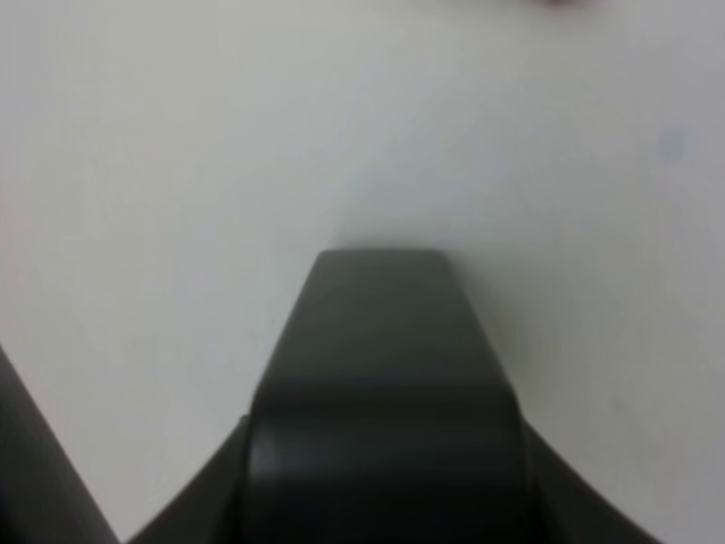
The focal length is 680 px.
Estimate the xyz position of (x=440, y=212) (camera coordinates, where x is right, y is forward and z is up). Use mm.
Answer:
(20, 172, 15)

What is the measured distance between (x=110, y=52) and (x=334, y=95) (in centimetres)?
5.7

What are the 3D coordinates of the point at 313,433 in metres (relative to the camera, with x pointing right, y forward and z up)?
(-0.006, 0.084, -0.020)

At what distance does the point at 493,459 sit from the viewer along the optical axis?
8.3 centimetres

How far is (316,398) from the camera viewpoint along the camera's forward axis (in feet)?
0.28

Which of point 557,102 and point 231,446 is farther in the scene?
point 557,102

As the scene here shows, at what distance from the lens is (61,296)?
0.19 meters

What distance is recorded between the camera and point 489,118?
0.544 feet

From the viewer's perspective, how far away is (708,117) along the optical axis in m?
0.16

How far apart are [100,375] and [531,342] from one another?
118 mm

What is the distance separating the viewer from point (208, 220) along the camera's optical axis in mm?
179

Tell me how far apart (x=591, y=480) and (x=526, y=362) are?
0.04 m

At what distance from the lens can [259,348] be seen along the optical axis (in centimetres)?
18.5

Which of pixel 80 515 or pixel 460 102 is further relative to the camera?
pixel 80 515

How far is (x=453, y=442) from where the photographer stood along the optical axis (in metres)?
0.08

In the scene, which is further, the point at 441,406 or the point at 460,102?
the point at 460,102

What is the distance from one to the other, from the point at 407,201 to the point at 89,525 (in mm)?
135

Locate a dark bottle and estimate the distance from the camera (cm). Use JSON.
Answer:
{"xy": [385, 398], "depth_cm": 8.7}
